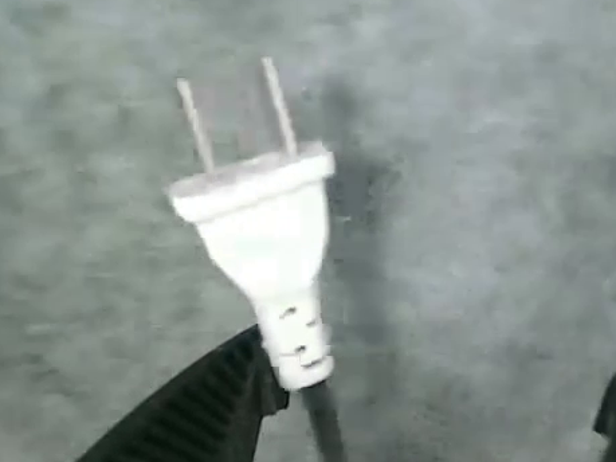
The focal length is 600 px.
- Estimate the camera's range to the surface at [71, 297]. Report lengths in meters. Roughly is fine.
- 0.14m
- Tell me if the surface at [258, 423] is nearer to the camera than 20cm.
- Yes
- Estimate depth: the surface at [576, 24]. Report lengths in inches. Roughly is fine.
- 4in
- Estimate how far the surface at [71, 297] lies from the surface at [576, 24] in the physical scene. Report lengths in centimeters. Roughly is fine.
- 12cm
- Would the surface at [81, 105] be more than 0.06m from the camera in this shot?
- Yes
